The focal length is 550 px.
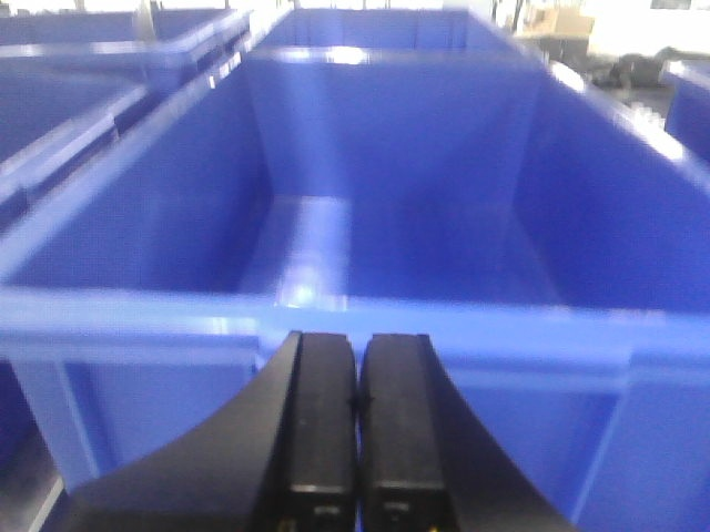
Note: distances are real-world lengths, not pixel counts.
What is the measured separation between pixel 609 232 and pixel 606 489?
8.73 inches

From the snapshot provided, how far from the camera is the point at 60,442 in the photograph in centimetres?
21.6

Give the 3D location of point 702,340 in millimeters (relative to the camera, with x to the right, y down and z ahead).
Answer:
(117, 32, 179)

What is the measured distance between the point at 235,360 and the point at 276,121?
44.9 cm

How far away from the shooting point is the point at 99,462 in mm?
217

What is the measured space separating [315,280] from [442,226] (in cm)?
16.8

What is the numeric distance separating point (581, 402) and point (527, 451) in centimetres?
3.1

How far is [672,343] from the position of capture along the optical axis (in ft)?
0.59

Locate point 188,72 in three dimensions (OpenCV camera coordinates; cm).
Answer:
(-13.8, -15.2, 49.6)

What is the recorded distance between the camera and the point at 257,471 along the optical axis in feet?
0.22

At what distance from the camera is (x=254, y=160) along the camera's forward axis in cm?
59.5

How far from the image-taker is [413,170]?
2.016 ft

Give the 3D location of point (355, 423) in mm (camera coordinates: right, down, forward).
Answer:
(2, 31, 93)

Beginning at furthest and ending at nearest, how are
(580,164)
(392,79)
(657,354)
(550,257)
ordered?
(392,79), (550,257), (580,164), (657,354)

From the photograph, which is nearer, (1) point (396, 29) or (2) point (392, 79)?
(2) point (392, 79)

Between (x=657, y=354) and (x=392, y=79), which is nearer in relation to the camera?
(x=657, y=354)

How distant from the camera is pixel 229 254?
507mm

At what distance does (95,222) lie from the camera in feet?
0.88

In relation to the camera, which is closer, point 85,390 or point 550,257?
point 85,390

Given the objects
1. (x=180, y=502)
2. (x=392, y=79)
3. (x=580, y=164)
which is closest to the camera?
(x=180, y=502)

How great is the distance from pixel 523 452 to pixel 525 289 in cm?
29.0

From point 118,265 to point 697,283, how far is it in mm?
308

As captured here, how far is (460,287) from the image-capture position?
19.09 inches
